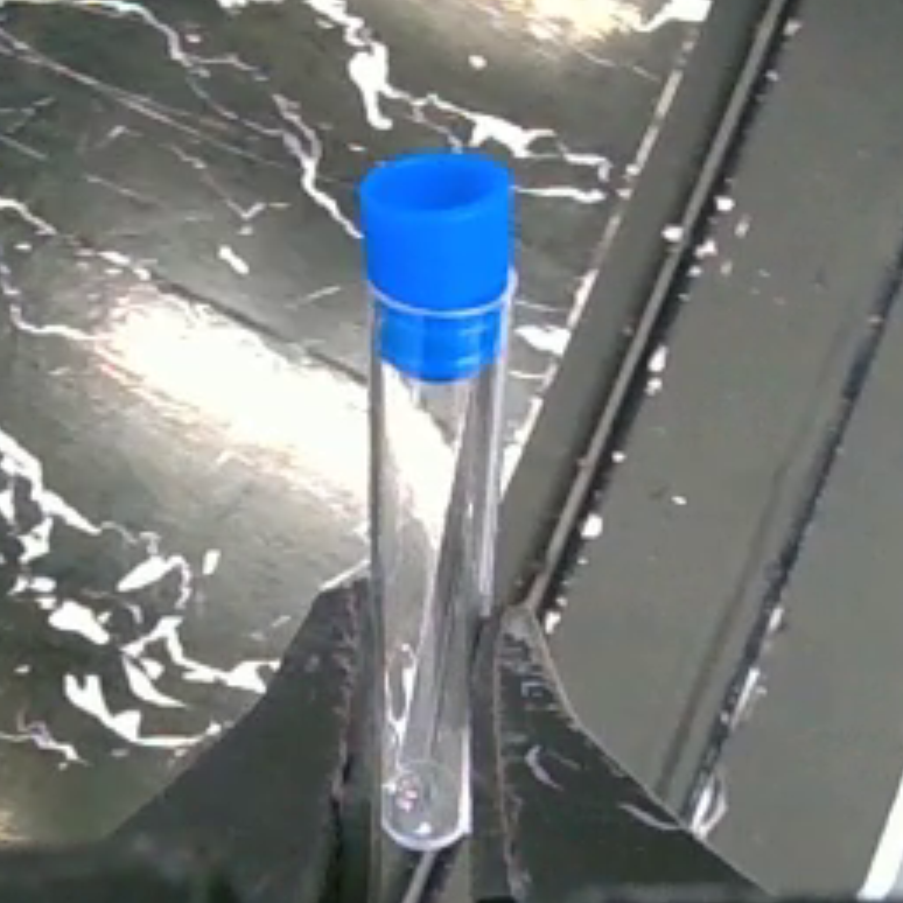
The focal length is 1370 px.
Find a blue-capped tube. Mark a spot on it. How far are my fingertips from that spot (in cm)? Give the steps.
Where the fingertips would meet: at (439, 638), depth: about 14.9 cm
Blue-capped tube: at (432, 211), depth: about 11.0 cm
Ahead = object depth - fingertip depth = 11.0 - 14.9 = -3.9 cm
Right of the fingertips: about 0.0 cm
Down from the fingertips: about -3.9 cm
Distance = sqrt(ahead^2 + right^2 + down^2) = sqrt((-3.9)^2 + 0.0^2 + (-3.9)^2) = 5.5 cm
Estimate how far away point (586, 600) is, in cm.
37.6
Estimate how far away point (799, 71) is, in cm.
39.6
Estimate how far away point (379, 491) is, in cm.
13.7
